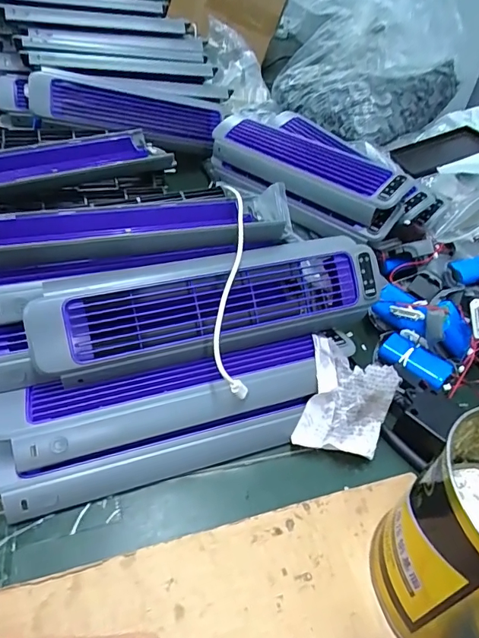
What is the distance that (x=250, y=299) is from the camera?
373 mm

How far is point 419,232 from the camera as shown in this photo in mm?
551

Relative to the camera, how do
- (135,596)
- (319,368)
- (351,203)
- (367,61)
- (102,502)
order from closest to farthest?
(135,596)
(102,502)
(319,368)
(351,203)
(367,61)

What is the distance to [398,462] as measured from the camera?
37.7 cm

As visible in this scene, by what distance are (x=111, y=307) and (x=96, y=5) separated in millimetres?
506

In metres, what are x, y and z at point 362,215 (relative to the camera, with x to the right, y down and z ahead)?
(0.139, -0.118, 0.507)

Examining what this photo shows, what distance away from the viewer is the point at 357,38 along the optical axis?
696mm

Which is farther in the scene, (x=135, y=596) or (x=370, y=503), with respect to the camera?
(x=370, y=503)

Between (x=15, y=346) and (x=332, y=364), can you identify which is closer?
(x=15, y=346)

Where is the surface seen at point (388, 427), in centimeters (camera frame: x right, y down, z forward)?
(13.0, 9.5, 39.2)

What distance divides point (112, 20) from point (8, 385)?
0.551 m

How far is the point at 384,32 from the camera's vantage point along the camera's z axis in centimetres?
67.9

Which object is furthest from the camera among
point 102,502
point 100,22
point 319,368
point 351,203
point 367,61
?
point 367,61

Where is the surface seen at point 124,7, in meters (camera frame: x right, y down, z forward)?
(-0.159, -0.430, 0.617)

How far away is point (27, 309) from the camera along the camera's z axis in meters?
0.324

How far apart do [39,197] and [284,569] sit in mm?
416

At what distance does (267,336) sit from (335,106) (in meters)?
0.485

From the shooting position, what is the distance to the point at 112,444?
330 millimetres

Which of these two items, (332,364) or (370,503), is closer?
(370,503)

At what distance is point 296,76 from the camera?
744mm

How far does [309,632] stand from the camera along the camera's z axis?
11.07 inches

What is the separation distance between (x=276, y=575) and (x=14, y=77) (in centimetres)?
72.5

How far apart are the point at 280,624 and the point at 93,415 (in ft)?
0.609
